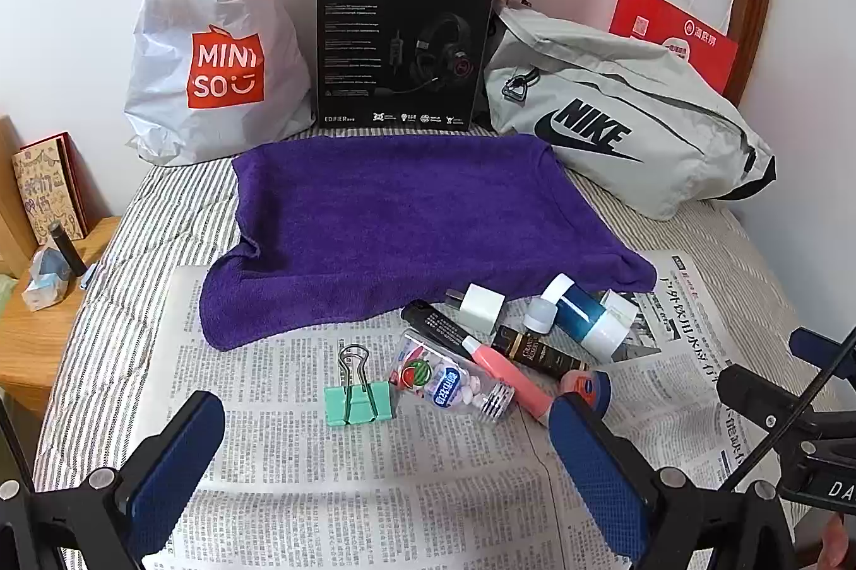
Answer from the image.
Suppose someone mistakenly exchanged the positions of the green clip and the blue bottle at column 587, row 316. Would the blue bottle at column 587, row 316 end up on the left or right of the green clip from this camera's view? left
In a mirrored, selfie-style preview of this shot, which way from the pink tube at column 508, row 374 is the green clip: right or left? right
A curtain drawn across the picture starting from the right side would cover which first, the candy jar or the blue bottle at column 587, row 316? the blue bottle
